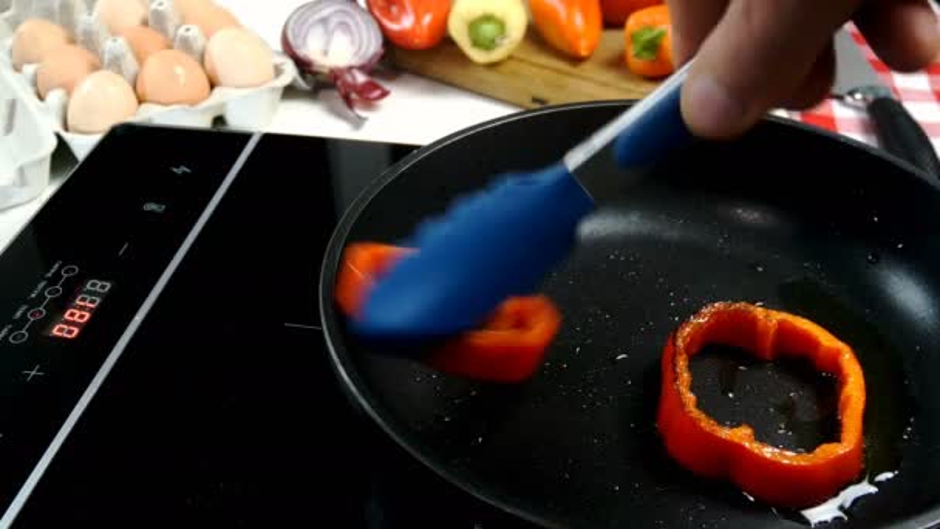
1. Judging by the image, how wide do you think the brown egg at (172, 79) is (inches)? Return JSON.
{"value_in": 1.6}
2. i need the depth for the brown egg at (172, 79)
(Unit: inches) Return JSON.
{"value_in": 31.0}
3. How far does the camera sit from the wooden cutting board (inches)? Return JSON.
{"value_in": 33.4}
